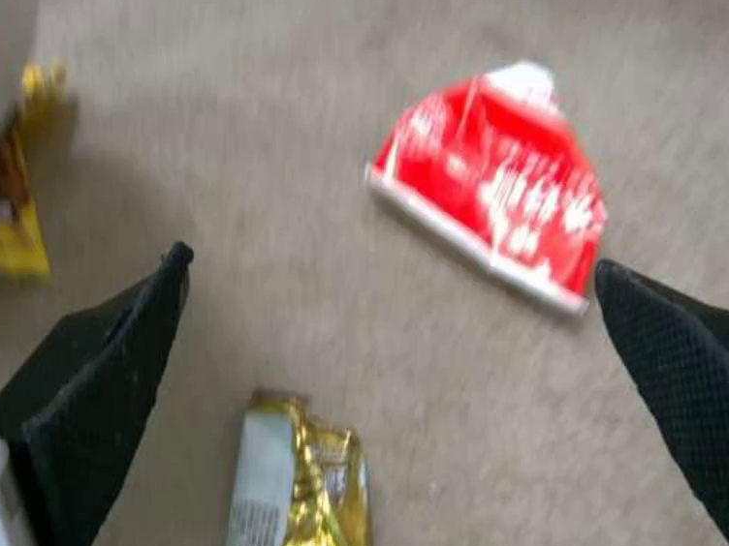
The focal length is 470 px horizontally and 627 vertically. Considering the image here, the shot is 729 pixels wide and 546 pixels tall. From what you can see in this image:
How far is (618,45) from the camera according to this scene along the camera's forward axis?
0.439 metres

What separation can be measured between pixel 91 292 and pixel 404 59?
284 mm

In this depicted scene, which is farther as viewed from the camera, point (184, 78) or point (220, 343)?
point (184, 78)

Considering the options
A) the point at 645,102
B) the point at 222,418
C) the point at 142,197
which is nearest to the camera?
the point at 222,418

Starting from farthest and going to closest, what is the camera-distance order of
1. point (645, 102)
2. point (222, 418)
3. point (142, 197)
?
point (645, 102) > point (142, 197) > point (222, 418)

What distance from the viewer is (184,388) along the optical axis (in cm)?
25.5

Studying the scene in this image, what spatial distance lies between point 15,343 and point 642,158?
1.390 feet

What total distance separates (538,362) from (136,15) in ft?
1.433

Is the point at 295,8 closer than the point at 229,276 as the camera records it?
No

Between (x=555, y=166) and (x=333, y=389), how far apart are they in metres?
0.165

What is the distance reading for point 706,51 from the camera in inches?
17.21

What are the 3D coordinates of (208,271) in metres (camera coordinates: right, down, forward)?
(-0.094, 0.000, 0.285)

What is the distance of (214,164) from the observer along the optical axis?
33.5 cm

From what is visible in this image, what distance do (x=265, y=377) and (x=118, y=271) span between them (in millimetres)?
109

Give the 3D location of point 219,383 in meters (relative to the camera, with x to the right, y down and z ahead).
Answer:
(-0.079, 0.045, 0.254)

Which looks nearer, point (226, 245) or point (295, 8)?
point (226, 245)

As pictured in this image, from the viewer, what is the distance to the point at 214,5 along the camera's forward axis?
1.546ft

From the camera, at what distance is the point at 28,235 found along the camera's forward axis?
29.2 centimetres

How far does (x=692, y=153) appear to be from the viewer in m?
0.357

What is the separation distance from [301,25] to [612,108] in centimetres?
28.0

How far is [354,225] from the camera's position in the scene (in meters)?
0.304

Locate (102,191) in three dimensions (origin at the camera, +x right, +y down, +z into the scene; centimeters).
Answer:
(-17.9, -4.2, 31.9)

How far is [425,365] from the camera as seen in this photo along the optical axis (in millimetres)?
265
